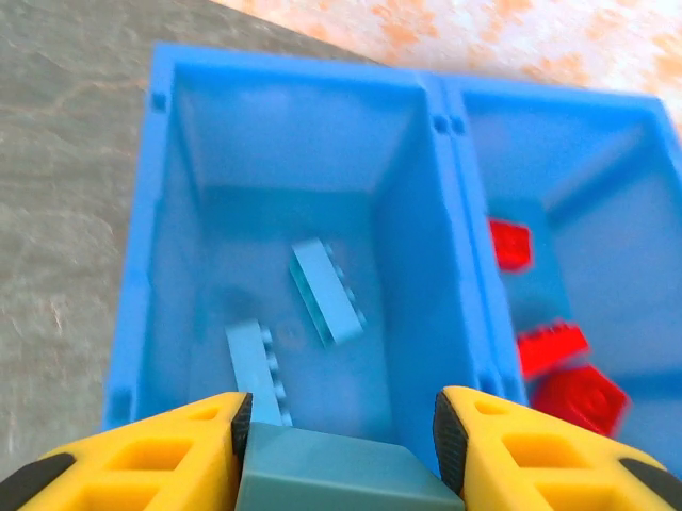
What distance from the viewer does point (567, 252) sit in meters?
0.326

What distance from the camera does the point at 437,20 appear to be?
1.157ft

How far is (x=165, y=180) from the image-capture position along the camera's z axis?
190 millimetres

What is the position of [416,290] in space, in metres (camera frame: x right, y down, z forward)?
(0.045, 0.019, 0.236)

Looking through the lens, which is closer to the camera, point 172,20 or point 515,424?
point 515,424

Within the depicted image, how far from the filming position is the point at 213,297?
275mm

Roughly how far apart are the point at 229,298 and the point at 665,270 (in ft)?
0.887

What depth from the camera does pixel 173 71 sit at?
0.663ft

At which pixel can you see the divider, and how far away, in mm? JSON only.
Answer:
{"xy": [442, 212], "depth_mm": 208}

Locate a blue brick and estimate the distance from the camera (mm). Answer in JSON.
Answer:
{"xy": [336, 479], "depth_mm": 68}

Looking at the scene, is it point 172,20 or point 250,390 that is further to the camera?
point 172,20

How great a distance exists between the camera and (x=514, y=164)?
301mm

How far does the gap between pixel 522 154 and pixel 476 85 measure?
0.077 meters

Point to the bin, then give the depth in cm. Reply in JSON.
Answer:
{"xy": [134, 298], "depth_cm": 16.0}

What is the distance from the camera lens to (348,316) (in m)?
0.252

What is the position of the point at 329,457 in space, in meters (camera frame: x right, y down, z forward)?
(-0.001, 0.037, 0.078)

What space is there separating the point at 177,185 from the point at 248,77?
0.220ft

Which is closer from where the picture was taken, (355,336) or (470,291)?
(470,291)

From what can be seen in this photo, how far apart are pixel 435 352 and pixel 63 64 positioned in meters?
0.347

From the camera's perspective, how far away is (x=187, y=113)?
0.749 ft
